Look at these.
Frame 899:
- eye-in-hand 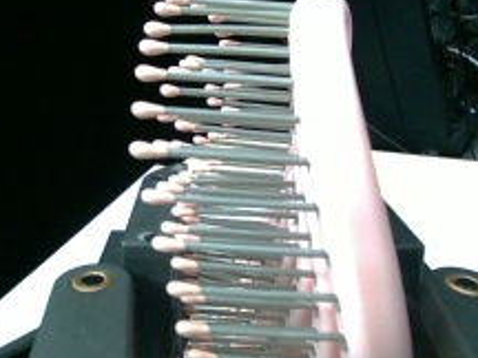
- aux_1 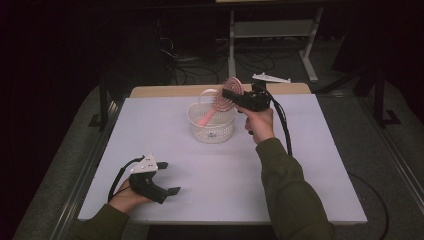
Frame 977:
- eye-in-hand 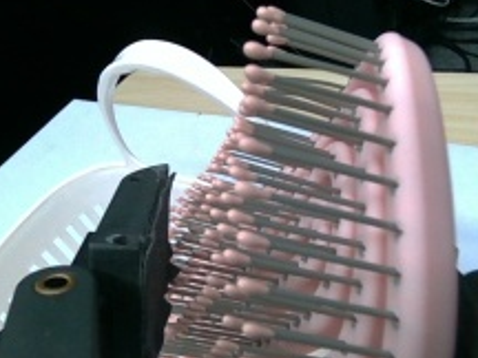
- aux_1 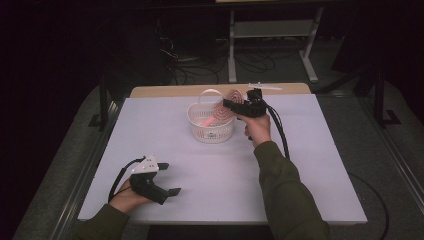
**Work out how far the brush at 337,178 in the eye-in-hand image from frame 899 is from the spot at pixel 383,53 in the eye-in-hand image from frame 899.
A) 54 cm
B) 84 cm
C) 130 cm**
C)

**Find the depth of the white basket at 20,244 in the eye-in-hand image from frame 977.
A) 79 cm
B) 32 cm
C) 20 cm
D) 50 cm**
C)

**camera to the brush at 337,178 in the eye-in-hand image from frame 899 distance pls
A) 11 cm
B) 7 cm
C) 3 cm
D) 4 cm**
B)

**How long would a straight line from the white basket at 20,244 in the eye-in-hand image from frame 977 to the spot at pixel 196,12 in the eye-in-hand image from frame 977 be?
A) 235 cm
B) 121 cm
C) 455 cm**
B)

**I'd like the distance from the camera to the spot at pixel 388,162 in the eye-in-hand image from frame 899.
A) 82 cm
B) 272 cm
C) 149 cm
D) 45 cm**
D)

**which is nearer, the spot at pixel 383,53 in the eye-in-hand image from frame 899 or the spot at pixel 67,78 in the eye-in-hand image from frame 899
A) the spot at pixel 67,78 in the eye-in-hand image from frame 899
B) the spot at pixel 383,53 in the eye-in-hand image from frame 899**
A)

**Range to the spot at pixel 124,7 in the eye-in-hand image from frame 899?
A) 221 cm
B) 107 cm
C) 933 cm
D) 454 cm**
B)

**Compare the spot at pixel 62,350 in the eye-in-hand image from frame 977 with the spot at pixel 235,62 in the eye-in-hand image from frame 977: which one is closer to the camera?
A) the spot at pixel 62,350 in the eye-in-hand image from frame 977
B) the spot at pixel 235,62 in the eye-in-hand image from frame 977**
A)

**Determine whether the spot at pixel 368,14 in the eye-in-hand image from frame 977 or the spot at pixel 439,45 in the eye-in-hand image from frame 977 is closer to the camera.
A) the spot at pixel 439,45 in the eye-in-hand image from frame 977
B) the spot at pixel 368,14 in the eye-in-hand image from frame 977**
B)

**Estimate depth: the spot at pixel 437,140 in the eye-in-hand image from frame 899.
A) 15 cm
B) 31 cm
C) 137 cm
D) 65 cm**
C)

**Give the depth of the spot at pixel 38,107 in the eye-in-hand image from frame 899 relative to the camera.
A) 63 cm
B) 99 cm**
B)

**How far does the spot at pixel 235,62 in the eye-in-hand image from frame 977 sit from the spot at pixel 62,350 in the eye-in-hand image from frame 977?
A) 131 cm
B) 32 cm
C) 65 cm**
A)

